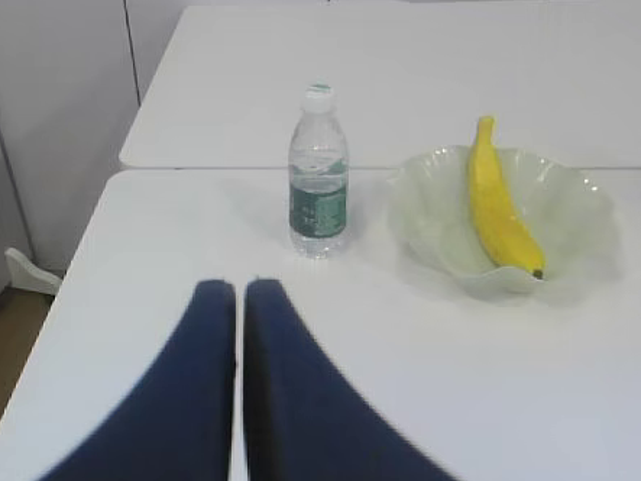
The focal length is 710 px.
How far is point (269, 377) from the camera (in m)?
0.086
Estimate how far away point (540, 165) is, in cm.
74.4
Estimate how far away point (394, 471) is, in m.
0.067
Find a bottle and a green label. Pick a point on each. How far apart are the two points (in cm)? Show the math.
Bottle: pixel (319, 157), depth: about 65.5 cm
Green label: pixel (316, 212), depth: about 67.6 cm
Offset across the image: about 5.3 cm
Depth offset = 67.6 - 65.5 = 2.1 cm
Distance = sqrt(offset across the image^2 + depth offset^2) = sqrt(5.3^2 + 2.1^2) = 5.7 cm
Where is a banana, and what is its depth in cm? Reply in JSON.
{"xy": [508, 244], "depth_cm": 65.1}
